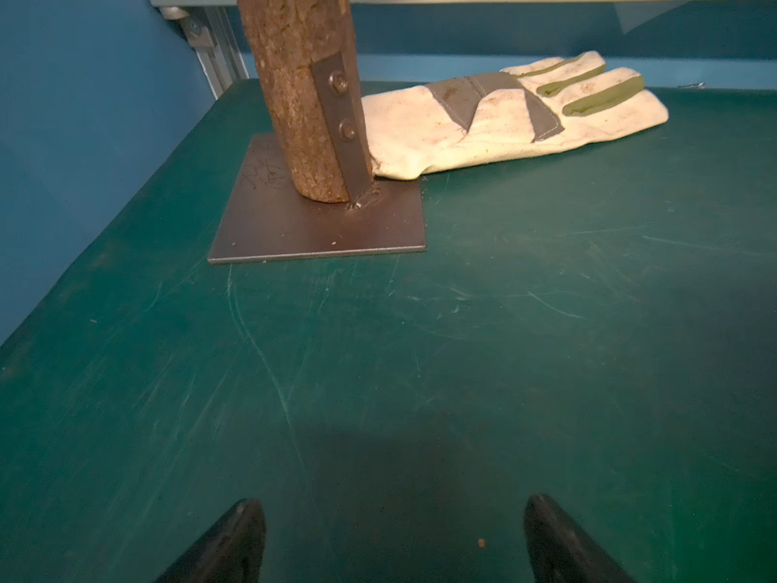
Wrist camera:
How far forward, along the gripper's axis, is the pink-blossom artificial tree at (x=300, y=100) from the tips of the jaws?
A) 0.141 m
B) 0.099 m
A) 0.141 m
Along the approach direction, how far is the square grey steel base plate at (x=315, y=226) past the fingertips?
A) 0.302 m
B) 0.076 m
C) 0.152 m
C) 0.152 m
If I want the fingers aimed exactly at the pink-blossom artificial tree at (x=300, y=100), how do I shift them without going forward?
A) right 0.053 m and down 0.099 m
B) left 0.053 m and down 0.099 m
C) right 0.053 m and up 0.099 m
D) left 0.053 m and up 0.099 m
D) left 0.053 m and up 0.099 m
Looking at this frame, should the TCP go left to align with the square grey steel base plate at (x=315, y=226)?
A) No
B) Yes
B) Yes
Which one, up or down in the camera frame, makes the tool point straight at the square grey steel base plate at (x=315, y=226)?
A) down
B) up
B) up
